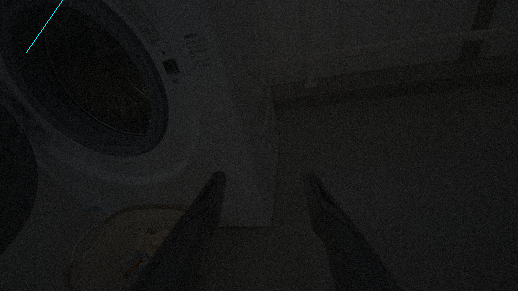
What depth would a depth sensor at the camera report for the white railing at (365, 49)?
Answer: Roughly 97.7 cm.
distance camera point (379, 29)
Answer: I'd say 93.7 cm.
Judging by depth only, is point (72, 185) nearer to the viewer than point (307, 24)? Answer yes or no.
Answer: yes
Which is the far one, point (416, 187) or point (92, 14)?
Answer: Farther: point (416, 187)
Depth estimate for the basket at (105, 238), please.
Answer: Looks like 50.8 cm.
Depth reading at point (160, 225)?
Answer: Maybe 55.6 cm.
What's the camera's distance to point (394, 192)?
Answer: The camera is 54.9 cm from point (394, 192).
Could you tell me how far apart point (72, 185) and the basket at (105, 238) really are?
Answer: Roughly 17.5 cm.
